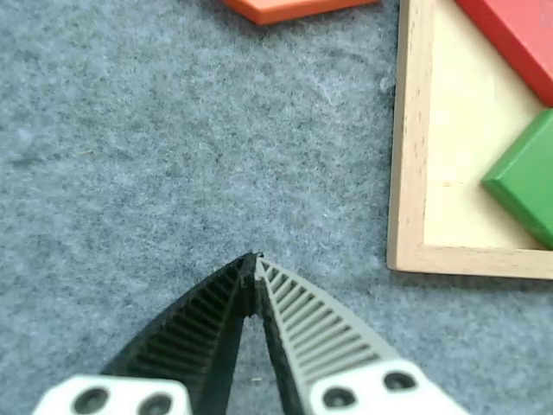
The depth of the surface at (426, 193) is 13.5 cm.
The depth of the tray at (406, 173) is 12.8 cm.
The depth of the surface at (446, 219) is 13.5 cm.
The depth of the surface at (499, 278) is 13.8 cm.
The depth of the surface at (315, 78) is 13.6 cm.
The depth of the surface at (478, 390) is 13.5 cm.
